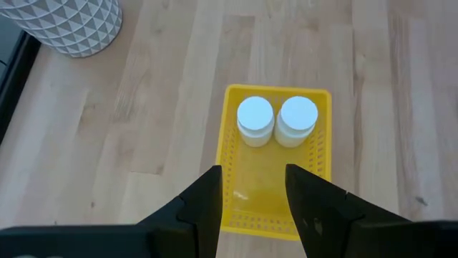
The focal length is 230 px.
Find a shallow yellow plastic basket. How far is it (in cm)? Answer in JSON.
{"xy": [256, 213], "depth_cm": 26.8}
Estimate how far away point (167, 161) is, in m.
0.302
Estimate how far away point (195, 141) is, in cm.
30.6
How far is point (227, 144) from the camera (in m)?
0.270
